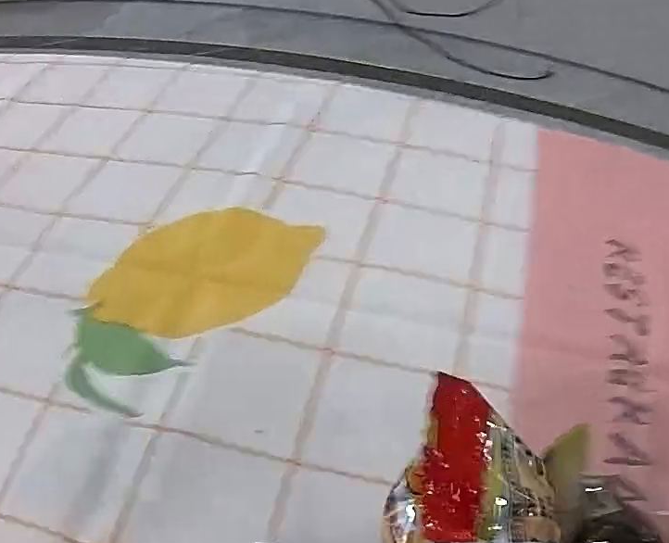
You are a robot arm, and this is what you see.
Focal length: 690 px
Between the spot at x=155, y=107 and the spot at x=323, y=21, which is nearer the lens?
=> The spot at x=155, y=107.
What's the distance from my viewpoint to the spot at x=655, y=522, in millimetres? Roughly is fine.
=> 207 mm.
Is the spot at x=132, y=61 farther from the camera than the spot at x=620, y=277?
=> Yes.
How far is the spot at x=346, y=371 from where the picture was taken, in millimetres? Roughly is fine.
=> 252 mm.
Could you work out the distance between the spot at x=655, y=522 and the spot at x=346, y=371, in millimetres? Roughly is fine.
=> 125 mm.
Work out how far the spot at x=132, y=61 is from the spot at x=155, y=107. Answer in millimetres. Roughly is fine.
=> 66 mm.
